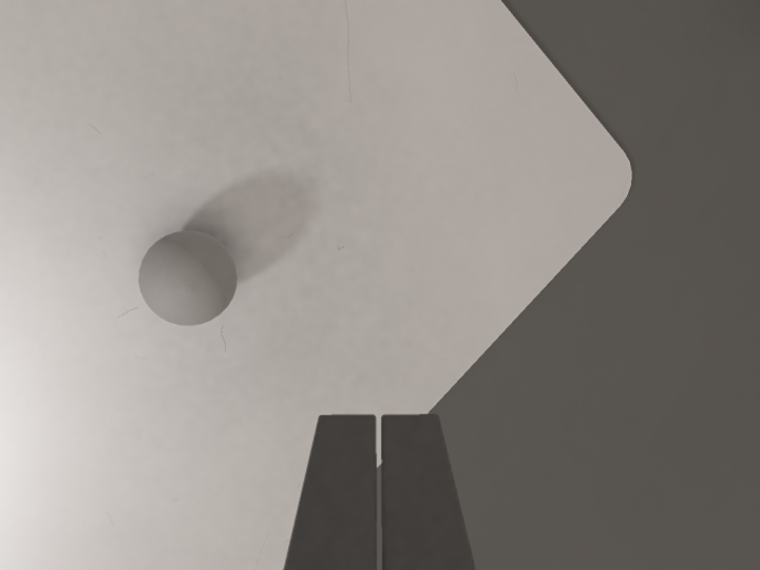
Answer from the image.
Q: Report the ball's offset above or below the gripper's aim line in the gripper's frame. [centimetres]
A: up by 0.5 cm
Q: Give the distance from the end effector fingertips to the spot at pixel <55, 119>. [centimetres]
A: 13.2 cm
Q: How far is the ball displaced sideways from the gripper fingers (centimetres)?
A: left by 4.9 cm
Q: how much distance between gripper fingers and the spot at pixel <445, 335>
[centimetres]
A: 11.3 cm
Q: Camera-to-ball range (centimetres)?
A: 17.5 cm
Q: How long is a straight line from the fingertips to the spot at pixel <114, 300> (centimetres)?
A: 11.5 cm
